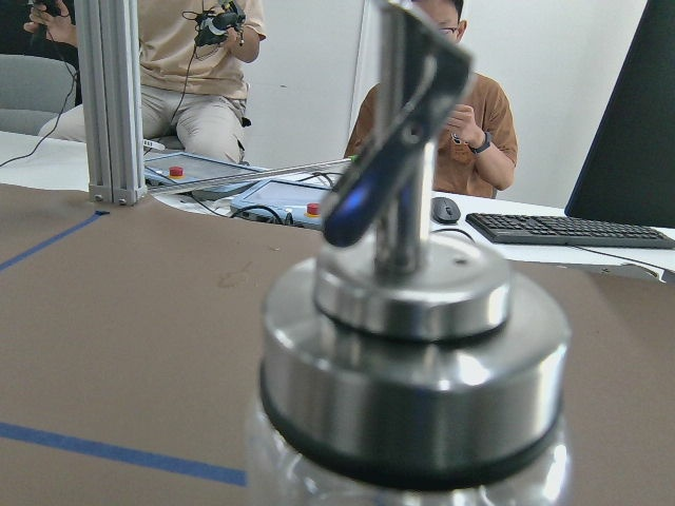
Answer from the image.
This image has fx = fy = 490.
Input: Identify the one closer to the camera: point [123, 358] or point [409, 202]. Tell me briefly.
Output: The nearer to the camera, of point [123, 358] and point [409, 202], is point [409, 202].
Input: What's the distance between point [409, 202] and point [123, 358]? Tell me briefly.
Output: A string stretched from point [409, 202] to point [123, 358] would measure 279mm.
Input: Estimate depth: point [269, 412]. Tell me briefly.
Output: The camera sees point [269, 412] at a depth of 182mm.
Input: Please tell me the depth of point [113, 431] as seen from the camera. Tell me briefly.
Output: Point [113, 431] sits 295mm from the camera.
